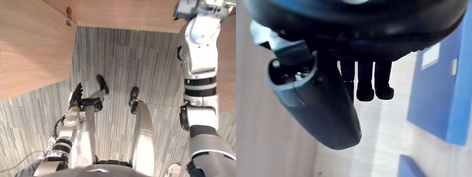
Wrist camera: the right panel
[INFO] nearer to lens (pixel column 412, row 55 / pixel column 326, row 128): Pixel column 326, row 128.
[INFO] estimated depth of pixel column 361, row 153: 452 millimeters.
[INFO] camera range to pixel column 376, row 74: 131 millimeters.
